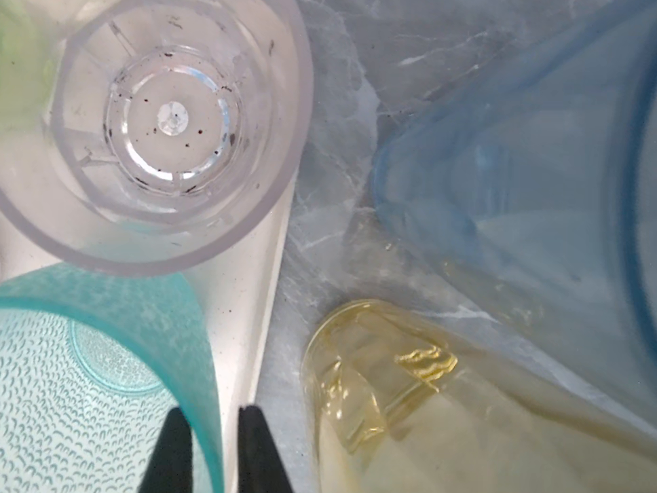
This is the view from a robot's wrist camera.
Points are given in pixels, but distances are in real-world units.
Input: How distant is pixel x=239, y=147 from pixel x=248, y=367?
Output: Approximately 3.4 inches.
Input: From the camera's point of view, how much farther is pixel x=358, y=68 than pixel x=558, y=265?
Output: Pixel x=358, y=68 is farther by 4.5 inches.
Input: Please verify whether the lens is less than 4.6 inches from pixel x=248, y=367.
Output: no
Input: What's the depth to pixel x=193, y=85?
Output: Around 7.1 inches.
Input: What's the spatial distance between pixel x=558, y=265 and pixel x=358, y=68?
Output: ~5.4 inches
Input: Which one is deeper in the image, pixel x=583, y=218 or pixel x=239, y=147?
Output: That's pixel x=239, y=147.
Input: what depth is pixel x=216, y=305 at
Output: It's about 7.8 inches away.
